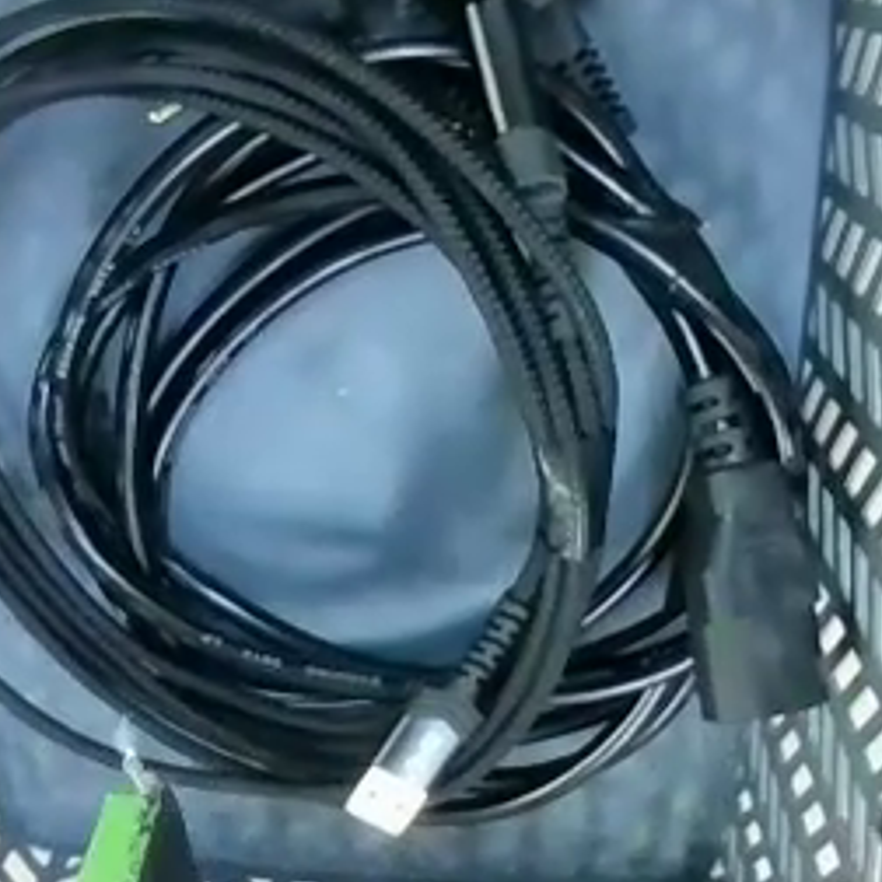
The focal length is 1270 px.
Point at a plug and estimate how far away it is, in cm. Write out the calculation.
Position in the image: (743, 547)
Endpoints: (715, 380), (769, 712)
Span in the image = √((769 − 715)² + (712 − 380)²) = 336 px
Real span ≈ 5.9 cm
Distance from the camera = focal length × real span ÷ span in the image = 1270 × 5.9 ÷ 336 = 22.3 cm
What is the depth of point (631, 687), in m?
0.260
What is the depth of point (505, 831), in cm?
32.6
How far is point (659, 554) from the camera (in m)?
0.264
